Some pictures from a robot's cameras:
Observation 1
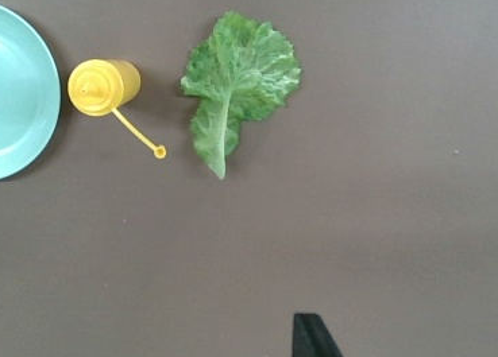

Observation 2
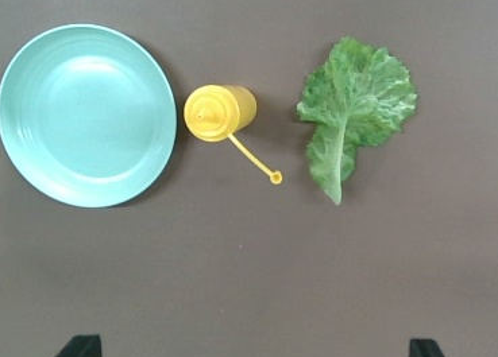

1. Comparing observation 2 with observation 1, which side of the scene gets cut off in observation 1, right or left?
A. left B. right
A.
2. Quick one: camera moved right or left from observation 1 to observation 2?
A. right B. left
B.
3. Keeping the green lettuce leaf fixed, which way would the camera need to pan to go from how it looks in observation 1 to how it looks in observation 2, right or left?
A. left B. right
A.
